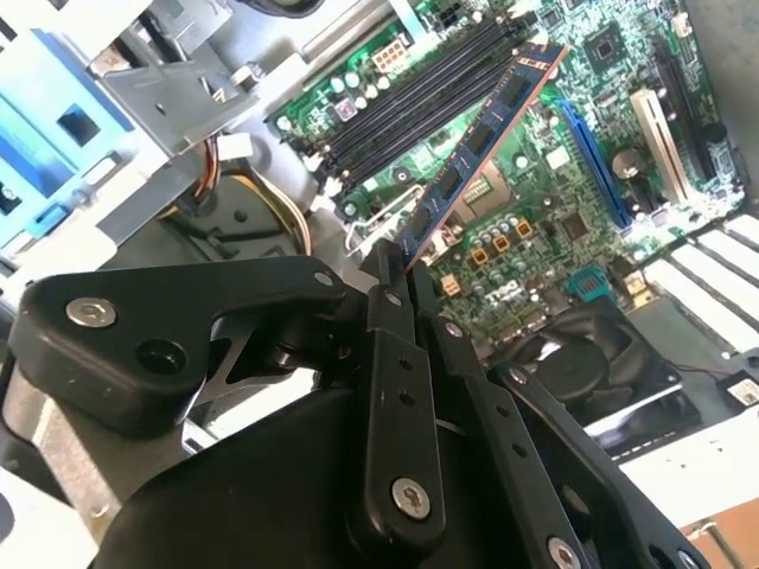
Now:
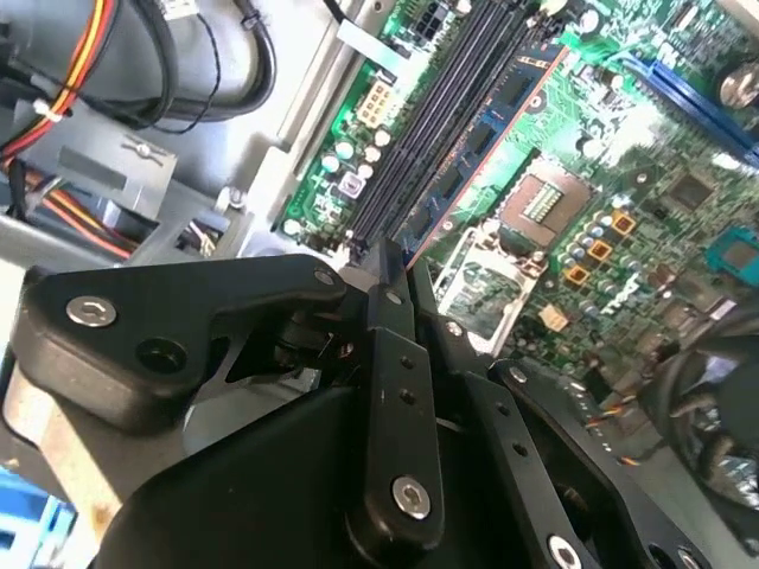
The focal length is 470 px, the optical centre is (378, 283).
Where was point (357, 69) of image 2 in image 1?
[386, 25]
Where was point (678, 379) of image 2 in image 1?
[520, 351]
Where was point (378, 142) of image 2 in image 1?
[379, 85]
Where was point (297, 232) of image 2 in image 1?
[285, 130]
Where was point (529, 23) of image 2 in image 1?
[514, 51]
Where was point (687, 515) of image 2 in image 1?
hidden
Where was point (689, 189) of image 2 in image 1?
[574, 223]
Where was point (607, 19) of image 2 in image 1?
[563, 76]
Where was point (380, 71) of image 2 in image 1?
[402, 34]
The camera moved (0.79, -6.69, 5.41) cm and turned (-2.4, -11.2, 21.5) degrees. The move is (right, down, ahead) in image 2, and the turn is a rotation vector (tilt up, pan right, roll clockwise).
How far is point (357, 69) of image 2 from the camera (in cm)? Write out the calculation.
Match in image 1: (386, 25)
Lens distortion: small
Without the rotation = (386, 25) rotated by (2.4, 11.2, -21.5) degrees = (376, -3)
Disparity in y = -3 - 69 = -72 px
Pixels from centre = -3 - 283 = -286 px
Depth = (focal length × move down - pixels from centre × move ahead) / disparity = (470 × (-6.69) - (-286) × 5.41) / (-72) = (-3144.3 - (-1547.26)) / (-72) = -1597.04 / (-72) = 22.2 cm
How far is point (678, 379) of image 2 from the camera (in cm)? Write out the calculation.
Match in image 1: (520, 351)
Lens distortion: small
Without the rotation = (520, 351) rotated by (2.4, 11.2, -21.5) degrees = (638, 257)
Disparity in y = 257 - 379 = -122 px
Pixels from centre = 257 - 283 = -26 px
Depth = (focal length × move down - pixels from centre × move ahead) / disparity = (470 × (-6.69) - (-26) × 5.41) / (-122) = (-3144.3 - (-140.66)) / (-122) = -3003.64 / (-122) = 24.6 cm
